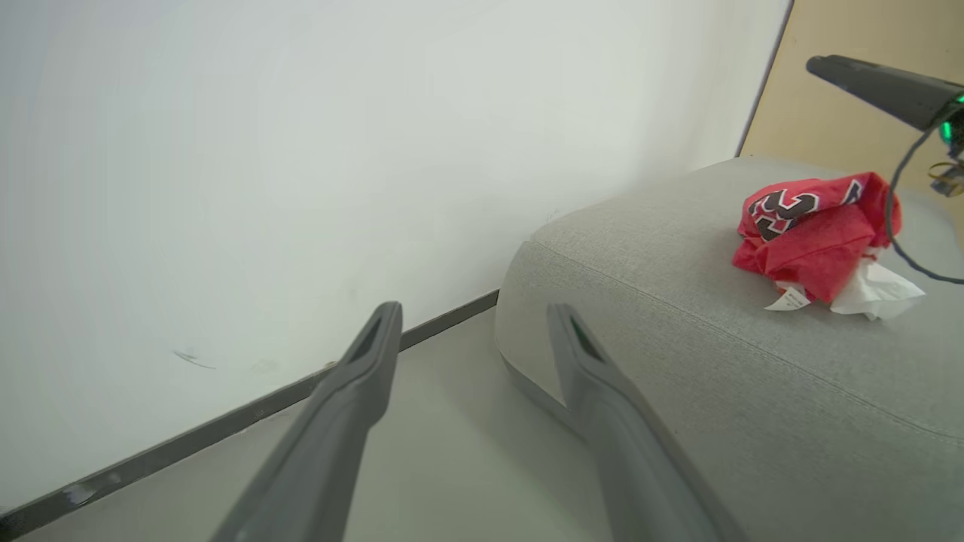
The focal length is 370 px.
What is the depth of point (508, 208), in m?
0.879
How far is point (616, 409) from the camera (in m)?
0.066
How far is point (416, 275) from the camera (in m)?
0.786
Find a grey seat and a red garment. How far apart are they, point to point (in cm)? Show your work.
Grey seat: pixel (804, 397), depth ≈ 34.3 cm
Red garment: pixel (811, 223), depth ≈ 35.8 cm
Difference in the image plane ≈ 17.4 cm
Depth difference = 35.8 − 34.3 = 1.5 cm
Total distance = √(difference in the image plane² + depth difference²) = √(17.4² + 1.5²) = 17.5 cm
